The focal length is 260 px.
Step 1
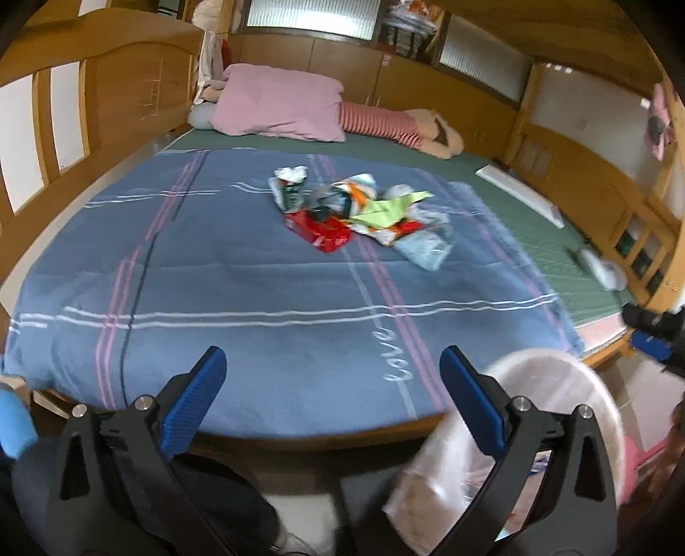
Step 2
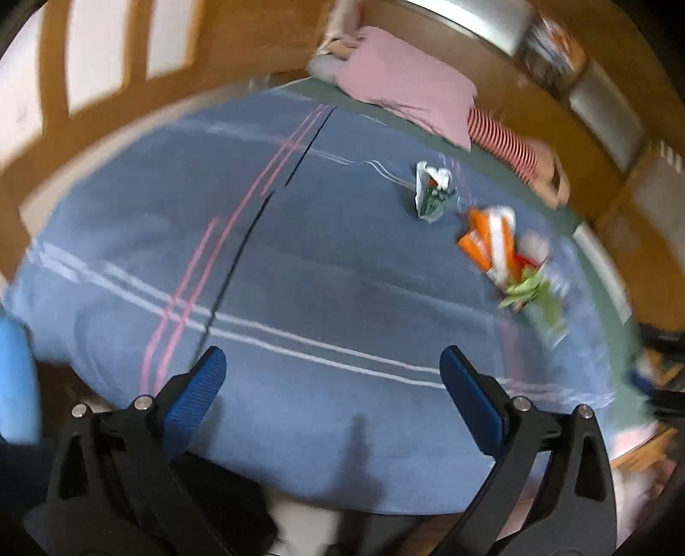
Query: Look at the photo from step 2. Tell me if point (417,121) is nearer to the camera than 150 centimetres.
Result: yes
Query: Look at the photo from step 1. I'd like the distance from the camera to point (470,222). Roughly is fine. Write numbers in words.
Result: fifty-seven centimetres
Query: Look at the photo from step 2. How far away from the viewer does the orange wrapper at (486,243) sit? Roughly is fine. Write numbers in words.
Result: thirty-three centimetres
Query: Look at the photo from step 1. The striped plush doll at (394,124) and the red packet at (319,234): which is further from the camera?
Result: the striped plush doll
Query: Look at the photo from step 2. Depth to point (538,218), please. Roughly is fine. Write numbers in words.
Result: sixty centimetres
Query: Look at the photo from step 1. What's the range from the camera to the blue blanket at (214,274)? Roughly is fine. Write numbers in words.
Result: thirty-one centimetres
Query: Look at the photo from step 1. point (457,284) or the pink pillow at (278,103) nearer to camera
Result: point (457,284)
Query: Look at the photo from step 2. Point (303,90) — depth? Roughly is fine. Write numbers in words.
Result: sixty centimetres
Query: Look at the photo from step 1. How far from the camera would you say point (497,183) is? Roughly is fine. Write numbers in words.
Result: ninety-nine centimetres
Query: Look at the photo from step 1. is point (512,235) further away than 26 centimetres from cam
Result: yes
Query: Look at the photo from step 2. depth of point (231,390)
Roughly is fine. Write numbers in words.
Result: sixteen centimetres
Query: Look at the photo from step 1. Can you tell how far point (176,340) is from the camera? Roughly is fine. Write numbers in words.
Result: twenty-three centimetres
